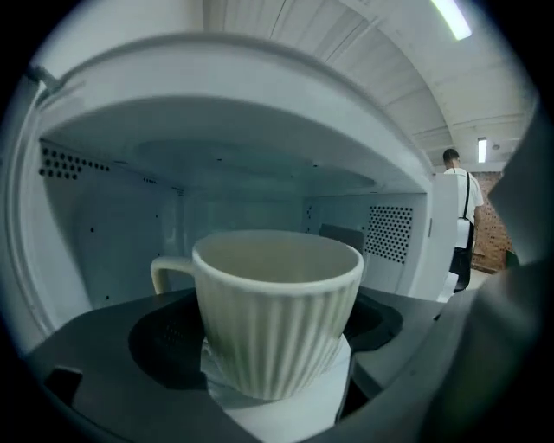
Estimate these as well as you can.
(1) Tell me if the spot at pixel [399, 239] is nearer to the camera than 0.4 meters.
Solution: Yes
